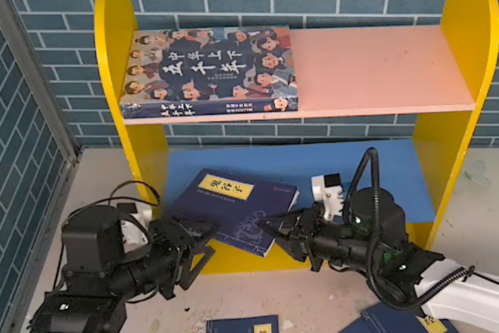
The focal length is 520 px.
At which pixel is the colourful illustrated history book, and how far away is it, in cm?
(171, 73), 73.1 cm
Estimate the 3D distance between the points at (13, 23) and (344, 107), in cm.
70.8
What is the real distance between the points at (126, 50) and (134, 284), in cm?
34.6
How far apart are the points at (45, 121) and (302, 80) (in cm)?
71.5
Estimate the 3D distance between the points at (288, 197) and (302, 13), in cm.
40.4
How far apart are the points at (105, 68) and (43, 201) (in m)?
0.646
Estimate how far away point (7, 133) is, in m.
1.038
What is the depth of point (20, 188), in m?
1.069
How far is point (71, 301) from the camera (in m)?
0.572
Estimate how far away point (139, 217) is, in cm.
74.8
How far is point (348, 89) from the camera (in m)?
0.750
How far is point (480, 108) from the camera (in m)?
0.745
